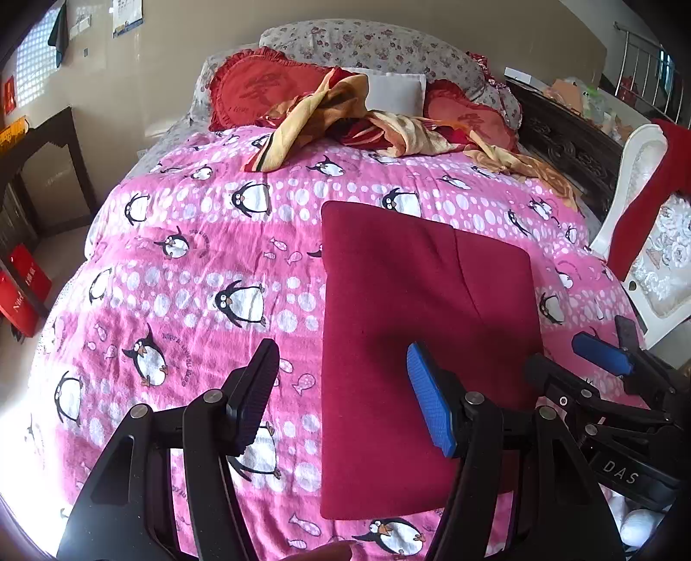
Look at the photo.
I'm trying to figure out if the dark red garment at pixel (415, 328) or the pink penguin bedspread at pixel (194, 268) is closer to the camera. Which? dark red garment
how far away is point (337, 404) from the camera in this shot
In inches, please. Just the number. 6.3
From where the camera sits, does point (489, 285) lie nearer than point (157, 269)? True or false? true
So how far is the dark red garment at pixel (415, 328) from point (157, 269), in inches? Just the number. 10.3
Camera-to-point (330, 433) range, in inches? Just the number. 6.0
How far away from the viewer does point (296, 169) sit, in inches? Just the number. 13.2
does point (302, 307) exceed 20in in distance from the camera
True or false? false
